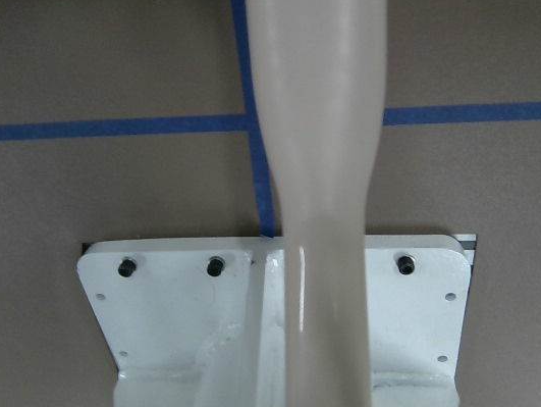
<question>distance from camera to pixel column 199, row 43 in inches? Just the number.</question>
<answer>9.7</answer>
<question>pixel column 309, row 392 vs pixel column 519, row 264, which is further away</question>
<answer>pixel column 519, row 264</answer>
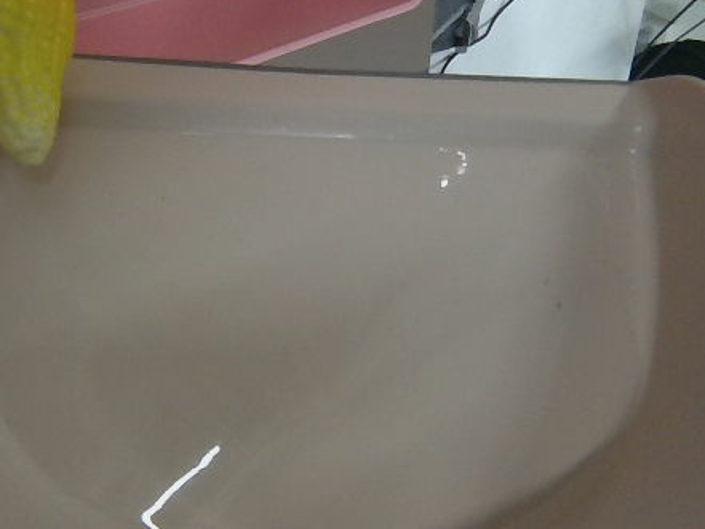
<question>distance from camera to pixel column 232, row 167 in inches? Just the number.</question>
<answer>9.1</answer>
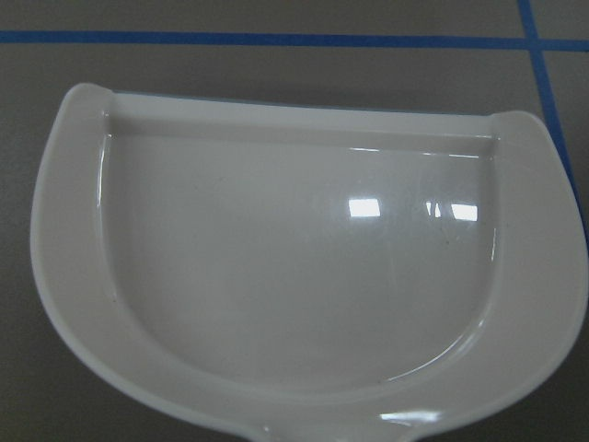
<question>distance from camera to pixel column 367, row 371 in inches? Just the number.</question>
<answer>8.7</answer>
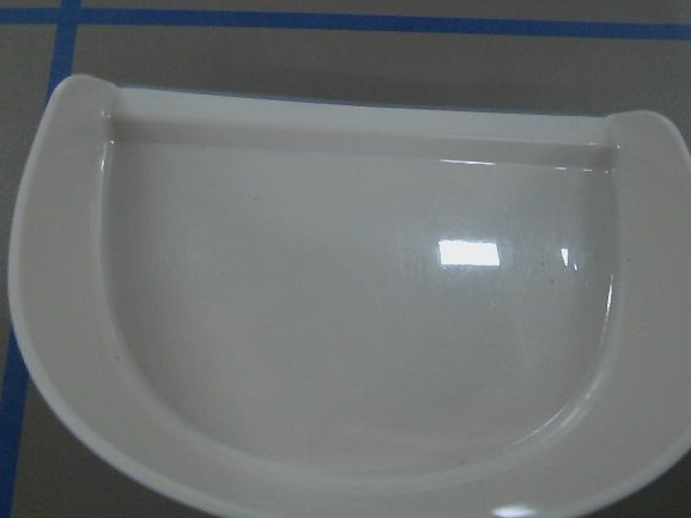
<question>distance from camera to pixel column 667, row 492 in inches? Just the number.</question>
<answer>9.3</answer>
